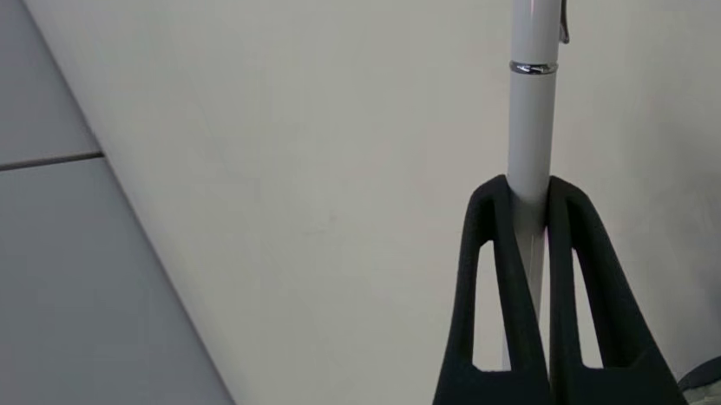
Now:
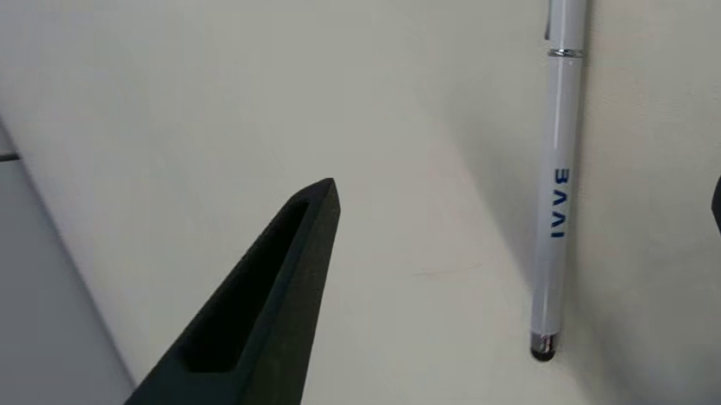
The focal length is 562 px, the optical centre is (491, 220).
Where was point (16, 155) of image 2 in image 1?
[100, 153]
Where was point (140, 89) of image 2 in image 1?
[211, 88]
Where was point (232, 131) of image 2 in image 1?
[292, 118]
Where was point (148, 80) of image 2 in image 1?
[218, 79]
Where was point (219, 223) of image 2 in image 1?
[281, 200]
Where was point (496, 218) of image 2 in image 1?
hidden
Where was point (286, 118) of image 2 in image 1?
[338, 104]
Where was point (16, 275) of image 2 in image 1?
[107, 255]
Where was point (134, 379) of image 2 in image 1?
[206, 347]
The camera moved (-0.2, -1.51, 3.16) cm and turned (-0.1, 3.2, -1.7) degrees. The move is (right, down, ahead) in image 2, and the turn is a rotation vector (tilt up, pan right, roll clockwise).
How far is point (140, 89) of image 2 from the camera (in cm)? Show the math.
Same point in image 1: (211, 88)
Lens distortion: small
With the camera's turn undone = (211, 88) rotated by (0.1, -3.2, 1.7) degrees = (175, 74)
Parallax in x = 175 - 140 = 35 px
Pixels from centre = 175 - 491 = -316 px
Depth = (focal length * move right - pixels from centre * move ahead) / parallax = (562 * (-0.2) - (-316) * 3.16) / 35 = (-112.4 - (-998.56)) / 35 = 886.16 / 35 = 25.3 cm
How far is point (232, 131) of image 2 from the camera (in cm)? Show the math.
Same point in image 1: (292, 118)
Lens distortion: small
With the camera's turn undone = (292, 118) rotated by (0.1, -3.2, 1.7) degrees = (259, 108)
Parallax in x = 259 - 232 = 27 px
Pixels from centre = 259 - 491 = -232 px
Depth = (focal length * move right - pixels from centre * move ahead) / parallax = (562 * (-0.2) - (-232) * 3.16) / 27 = (-112.4 - (-733.12)) / 27 = 620.72 / 27 = 23.0 cm
